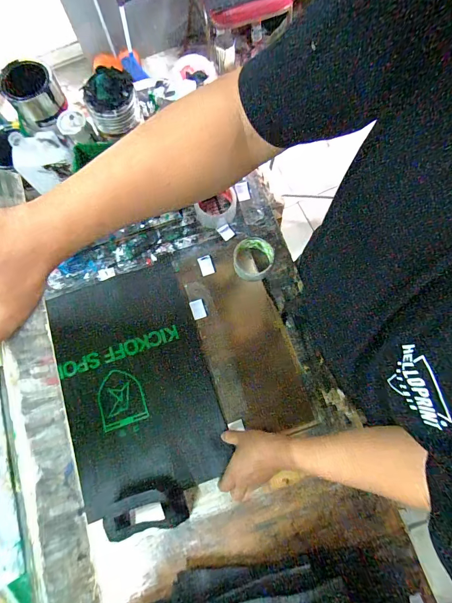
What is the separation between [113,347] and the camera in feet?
2.070

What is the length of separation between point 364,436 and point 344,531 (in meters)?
0.252

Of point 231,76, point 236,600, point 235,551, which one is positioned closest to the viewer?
point 231,76

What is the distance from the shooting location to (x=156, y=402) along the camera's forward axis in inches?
24.49

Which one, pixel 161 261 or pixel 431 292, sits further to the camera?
pixel 161 261

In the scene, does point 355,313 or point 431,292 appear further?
point 355,313

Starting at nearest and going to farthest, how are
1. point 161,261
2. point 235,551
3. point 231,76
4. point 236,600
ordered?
point 231,76
point 236,600
point 235,551
point 161,261

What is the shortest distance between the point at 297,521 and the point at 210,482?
17.1cm

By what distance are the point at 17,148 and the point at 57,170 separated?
6.2cm

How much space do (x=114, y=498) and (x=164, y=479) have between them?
9.2 centimetres

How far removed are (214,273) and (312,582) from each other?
57.2 cm

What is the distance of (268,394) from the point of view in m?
0.637

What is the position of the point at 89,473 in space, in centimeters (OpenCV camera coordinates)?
(-25.3, 31.7, 57.0)

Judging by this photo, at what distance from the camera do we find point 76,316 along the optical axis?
2.078 ft

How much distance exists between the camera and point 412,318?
0.558 metres

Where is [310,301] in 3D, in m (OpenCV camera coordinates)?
(0.177, 0.000, 0.664)

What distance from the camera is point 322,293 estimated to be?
0.659 meters

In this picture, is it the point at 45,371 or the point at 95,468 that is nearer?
the point at 45,371

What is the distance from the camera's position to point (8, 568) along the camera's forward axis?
0.709ft

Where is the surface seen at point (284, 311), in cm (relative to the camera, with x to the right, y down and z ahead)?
(12.5, 2.2, 67.1)

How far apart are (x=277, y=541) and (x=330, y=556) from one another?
0.298 ft

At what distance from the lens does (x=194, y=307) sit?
2.184 ft

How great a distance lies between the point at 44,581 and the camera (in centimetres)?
20.7
